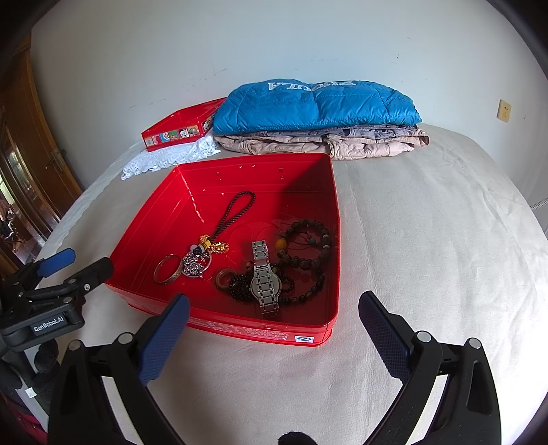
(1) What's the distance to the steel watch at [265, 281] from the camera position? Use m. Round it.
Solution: 0.20 m
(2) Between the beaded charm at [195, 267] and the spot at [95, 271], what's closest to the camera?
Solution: the spot at [95, 271]
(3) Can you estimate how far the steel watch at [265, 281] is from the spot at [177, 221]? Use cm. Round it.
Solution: 20 cm
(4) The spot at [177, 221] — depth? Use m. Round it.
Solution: 0.32 m
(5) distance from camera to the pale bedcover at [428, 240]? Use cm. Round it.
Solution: 23 cm
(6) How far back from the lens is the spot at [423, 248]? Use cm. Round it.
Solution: 22 cm
